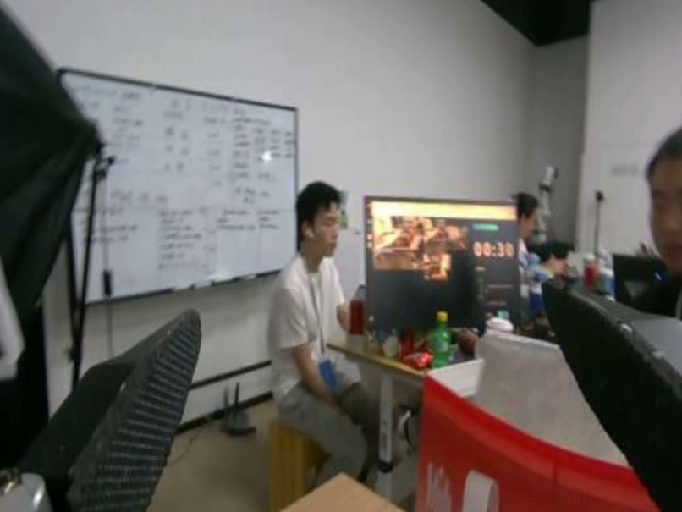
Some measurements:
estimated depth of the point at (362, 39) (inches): 132.0
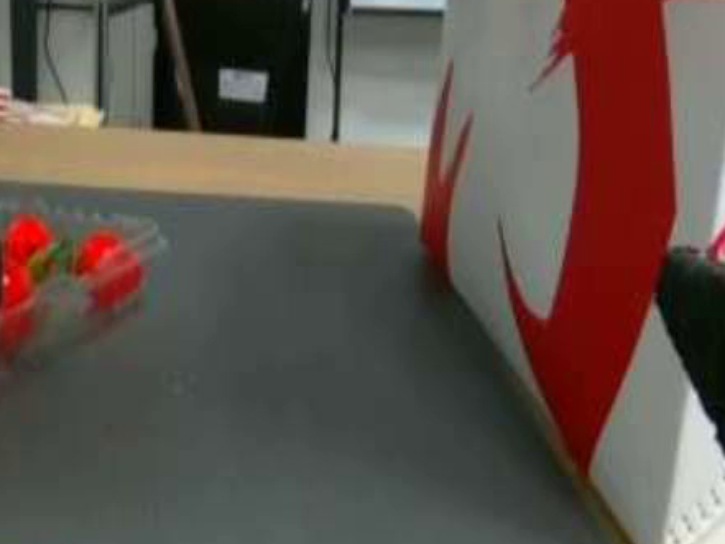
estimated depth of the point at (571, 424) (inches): 11.9
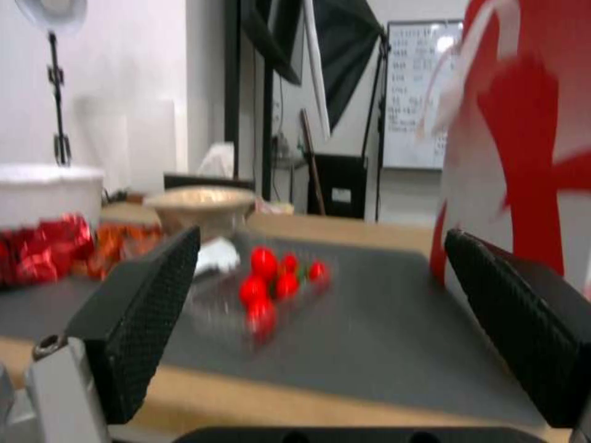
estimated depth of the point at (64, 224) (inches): 16.6
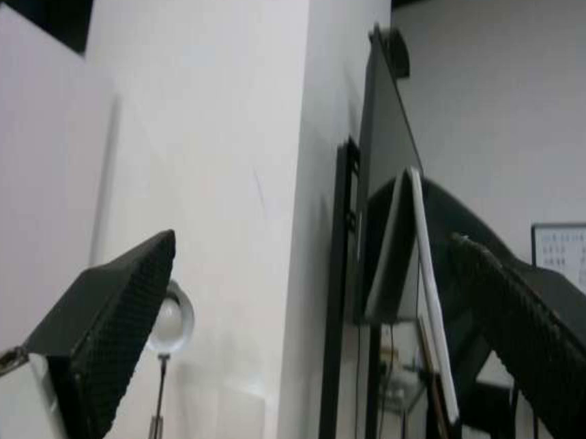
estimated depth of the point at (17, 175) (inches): 40.5
